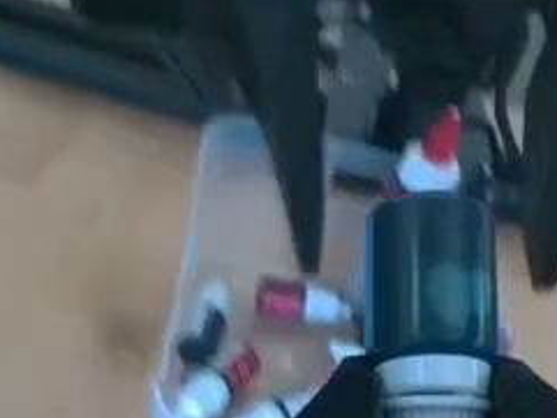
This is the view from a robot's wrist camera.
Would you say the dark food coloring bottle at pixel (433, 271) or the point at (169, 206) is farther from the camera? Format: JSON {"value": "point at (169, 206)"}
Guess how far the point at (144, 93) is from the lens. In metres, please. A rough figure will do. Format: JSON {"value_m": 0.52}
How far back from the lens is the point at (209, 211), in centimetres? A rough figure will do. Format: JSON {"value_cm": 40}
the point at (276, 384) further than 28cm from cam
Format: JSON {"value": true}
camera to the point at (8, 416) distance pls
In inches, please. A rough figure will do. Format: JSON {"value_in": 12}
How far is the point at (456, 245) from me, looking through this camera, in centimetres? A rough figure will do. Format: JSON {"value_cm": 10}
